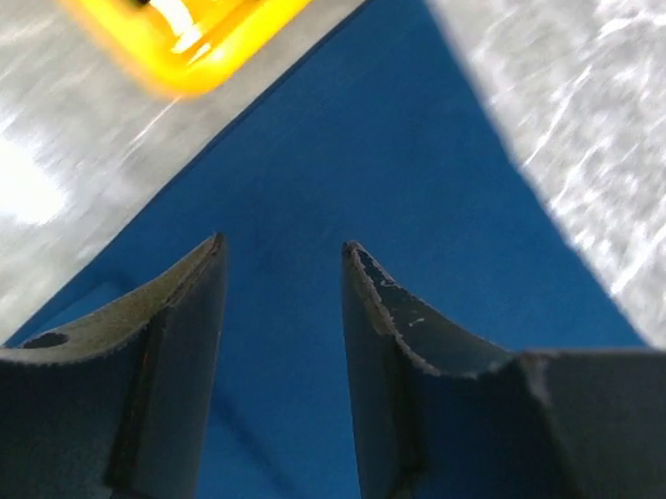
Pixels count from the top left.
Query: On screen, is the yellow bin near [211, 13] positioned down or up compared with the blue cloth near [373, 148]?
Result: up
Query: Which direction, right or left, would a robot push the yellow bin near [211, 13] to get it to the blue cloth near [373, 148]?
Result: right
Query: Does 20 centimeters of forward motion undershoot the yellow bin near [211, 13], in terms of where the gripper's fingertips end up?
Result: Nope.
